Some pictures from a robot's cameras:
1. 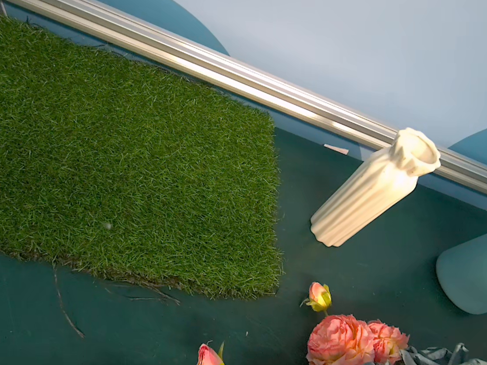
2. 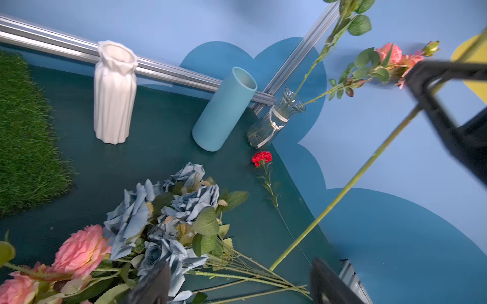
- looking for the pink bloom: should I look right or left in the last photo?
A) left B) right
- B) right
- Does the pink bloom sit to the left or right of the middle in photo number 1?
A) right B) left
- A) right
